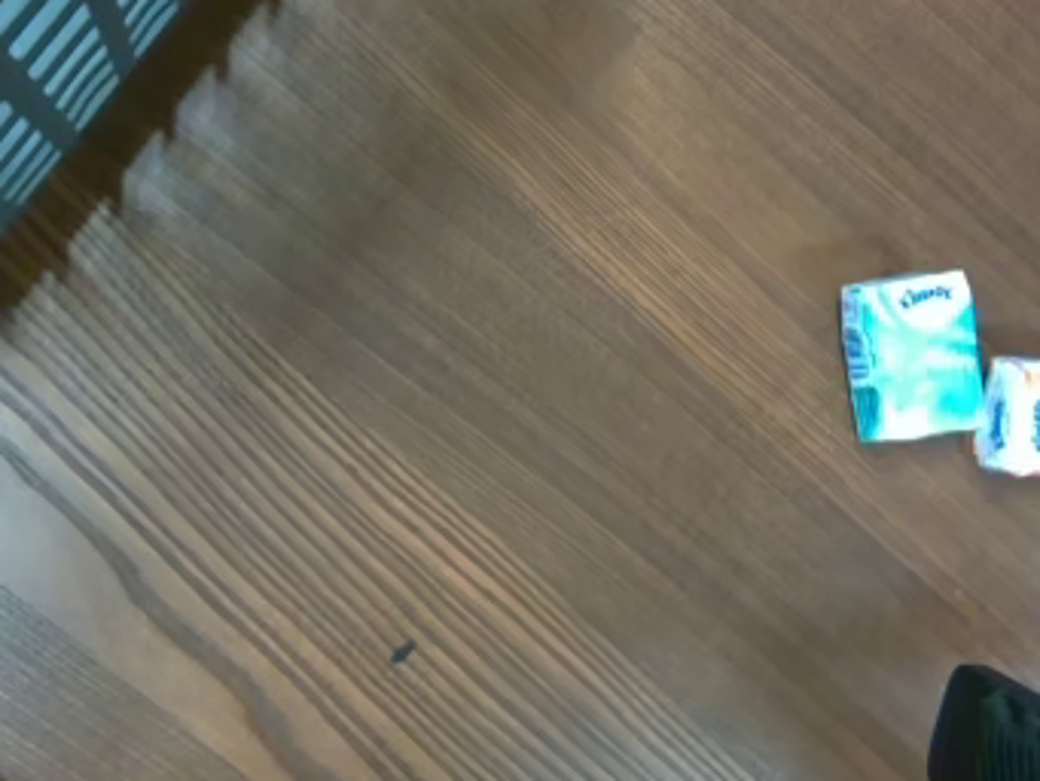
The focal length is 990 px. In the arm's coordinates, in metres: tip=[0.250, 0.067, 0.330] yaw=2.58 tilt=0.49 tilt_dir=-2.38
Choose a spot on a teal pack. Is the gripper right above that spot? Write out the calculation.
Teal pack: at (910, 334)
Spot straight below the gripper: (338, 459)
Offset right in the image ≈ 0.251 m
Offset up in the image ≈ 0.059 m
Image right, in the arm's axes = (cos(yaw), sin(yaw)) = (cos(2.58), sin(2.58)) = (-0.846, 0.533)
Image up, in the arm's axes = (-sin(yaw), cos(yaw)) = (-0.533, -0.846)
Move = offset right × image right + offset up × image up = 0.251 × (-0.846, 0.533) + 0.059 × (-0.533, -0.846) = (-0.244, 0.084) m
Goal = tip + move = (0.250, 0.067) + (-0.244, 0.084) = (0.006, 0.151) m
Distance to move = √((-0.244)² + 0.084²) = 0.258 m
Lined up (within 0.02 m)? 0.258 ≥ 0.02, so no
